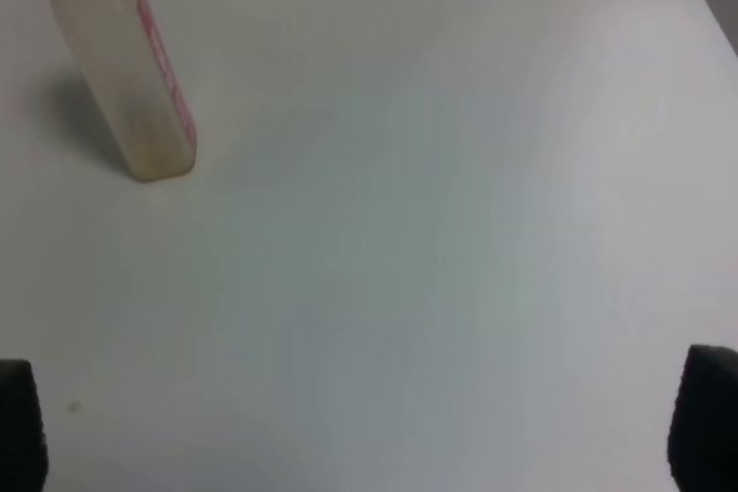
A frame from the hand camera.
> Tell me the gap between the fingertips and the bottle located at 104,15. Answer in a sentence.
The gap between the jaw tips and the bottle located at 104,15 is about 27.5 centimeters.
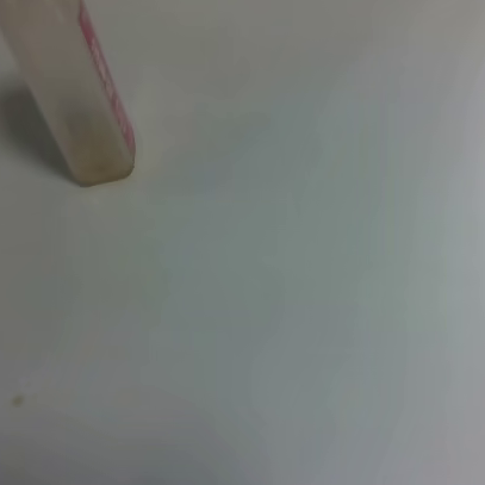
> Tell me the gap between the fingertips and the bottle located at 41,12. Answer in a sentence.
The gap between the jaw tips and the bottle located at 41,12 is about 27.4 centimeters.
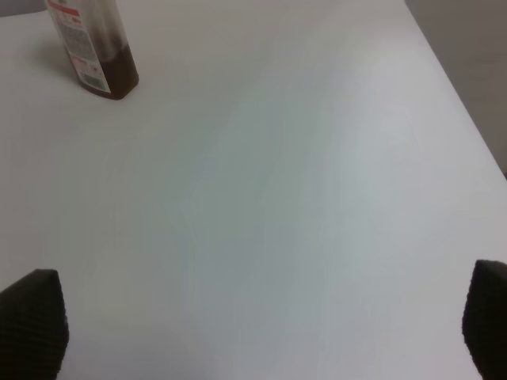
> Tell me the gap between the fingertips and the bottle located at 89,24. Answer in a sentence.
The gap between the jaw tips and the bottle located at 89,24 is about 36.9 centimeters.
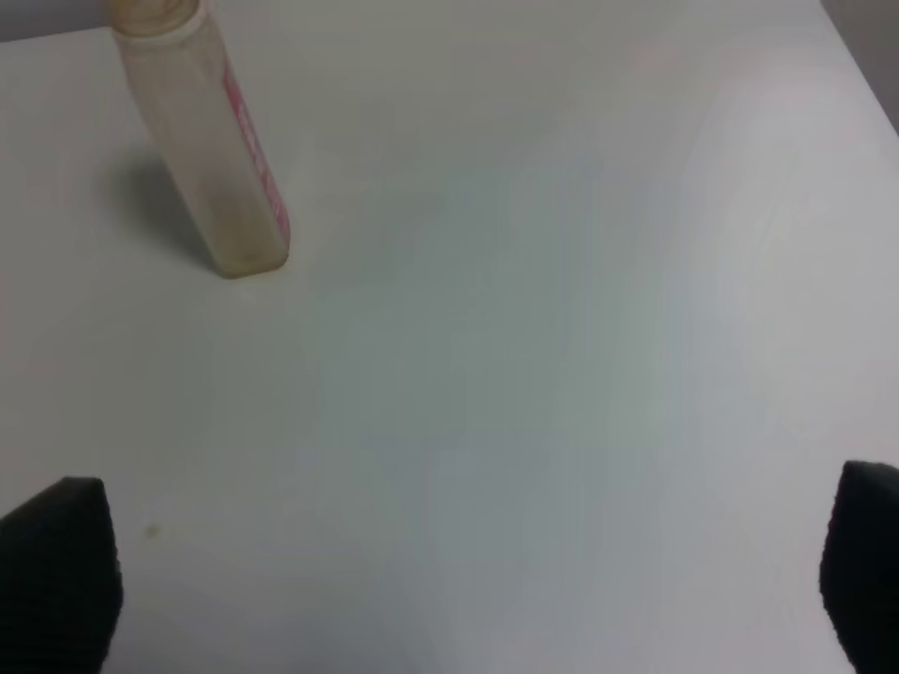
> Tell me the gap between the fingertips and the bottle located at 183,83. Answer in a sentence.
The gap between the jaw tips and the bottle located at 183,83 is about 27.4 centimeters.
